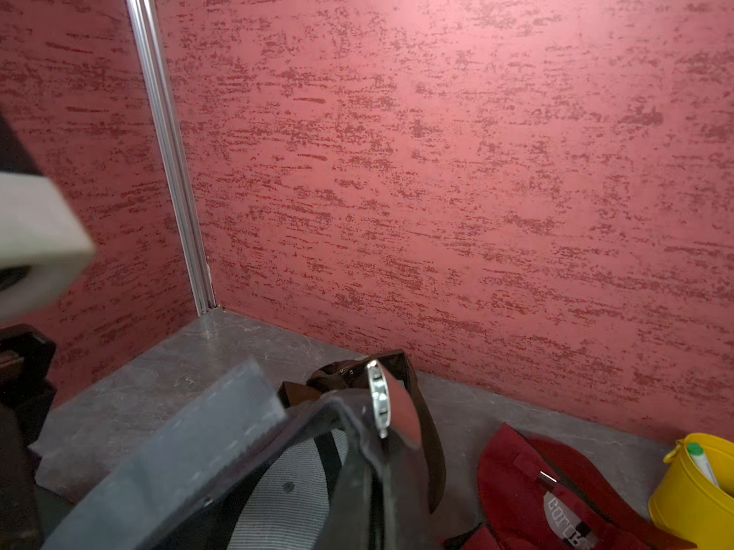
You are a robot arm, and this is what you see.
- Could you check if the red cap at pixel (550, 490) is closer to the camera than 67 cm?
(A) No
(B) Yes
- B
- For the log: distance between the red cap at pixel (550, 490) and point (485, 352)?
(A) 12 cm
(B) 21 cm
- B
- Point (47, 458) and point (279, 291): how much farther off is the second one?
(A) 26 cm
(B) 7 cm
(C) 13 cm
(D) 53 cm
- A
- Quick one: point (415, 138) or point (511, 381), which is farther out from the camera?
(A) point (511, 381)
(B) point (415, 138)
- A
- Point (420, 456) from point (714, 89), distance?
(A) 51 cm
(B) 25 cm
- A
